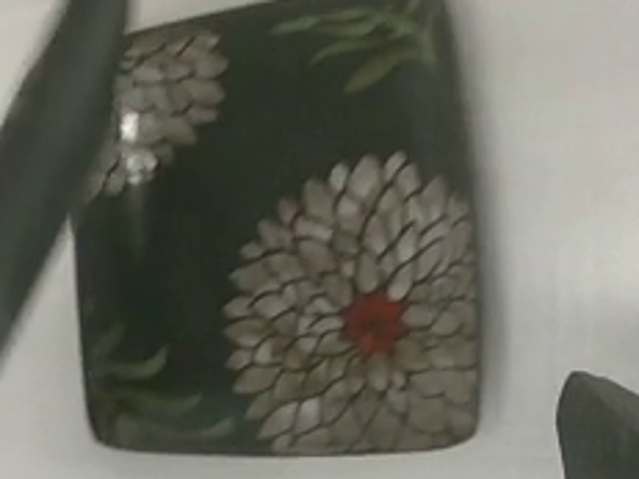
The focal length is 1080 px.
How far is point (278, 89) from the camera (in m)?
0.48
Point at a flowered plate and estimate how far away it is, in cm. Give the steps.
Location: (275, 222)
Edges: (261, 6), (289, 453)
Size in pixels = sqrt((289 - 261)^2 + (453 - 6)^2) = 448 px
True size ≈ 19.3 cm
Distance = focal length * true size / size in pixels = 1080 * 19.3 / 448 = 46.5 cm
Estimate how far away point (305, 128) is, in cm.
47.3
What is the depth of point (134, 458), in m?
0.52
